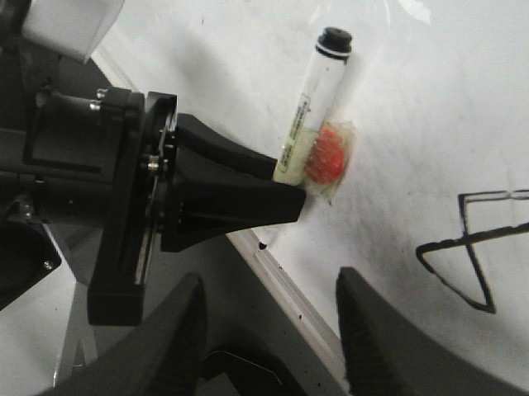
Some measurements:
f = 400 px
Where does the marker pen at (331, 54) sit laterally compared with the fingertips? 29 mm to the right
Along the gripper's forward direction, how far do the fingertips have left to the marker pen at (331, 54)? 88 mm
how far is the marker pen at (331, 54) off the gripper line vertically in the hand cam 64 mm up
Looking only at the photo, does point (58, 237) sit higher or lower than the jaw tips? higher
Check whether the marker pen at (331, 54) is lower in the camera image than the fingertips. no
